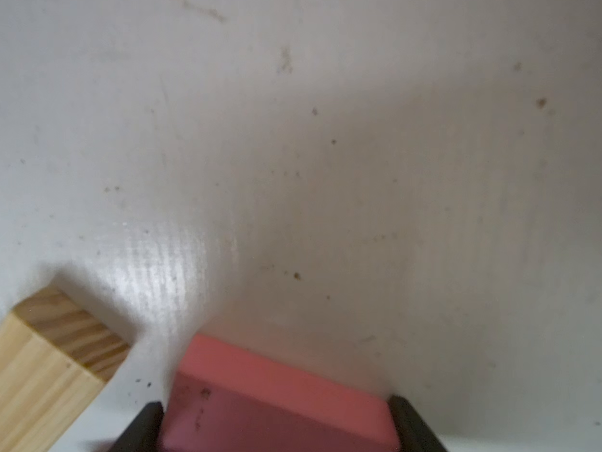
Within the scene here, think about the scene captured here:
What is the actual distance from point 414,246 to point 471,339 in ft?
0.121

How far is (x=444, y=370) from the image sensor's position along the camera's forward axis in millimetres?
109

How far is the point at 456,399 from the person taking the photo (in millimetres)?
112

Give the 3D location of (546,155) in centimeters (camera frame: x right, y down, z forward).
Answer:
(6.0, -1.6, 8.8)

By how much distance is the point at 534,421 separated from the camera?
0.382ft

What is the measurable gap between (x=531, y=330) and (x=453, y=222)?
0.044m

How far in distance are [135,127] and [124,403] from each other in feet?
0.285

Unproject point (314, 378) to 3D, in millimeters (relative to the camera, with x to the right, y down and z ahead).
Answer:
(4, 43, 96)

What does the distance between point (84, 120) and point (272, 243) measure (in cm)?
5.6

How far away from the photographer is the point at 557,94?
0.085 meters

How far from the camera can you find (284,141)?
81 millimetres

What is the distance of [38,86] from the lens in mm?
73

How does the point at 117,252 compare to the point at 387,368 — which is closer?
the point at 117,252

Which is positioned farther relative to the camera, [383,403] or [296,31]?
[383,403]

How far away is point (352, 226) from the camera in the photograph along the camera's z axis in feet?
0.295

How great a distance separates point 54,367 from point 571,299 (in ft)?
0.476

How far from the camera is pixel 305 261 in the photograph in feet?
0.304

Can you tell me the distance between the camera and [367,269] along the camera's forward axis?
9.5 cm

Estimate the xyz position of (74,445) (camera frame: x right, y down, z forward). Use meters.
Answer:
(-0.082, 0.074, 0.106)

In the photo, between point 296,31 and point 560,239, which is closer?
point 296,31

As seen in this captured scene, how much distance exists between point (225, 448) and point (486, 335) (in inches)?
3.28
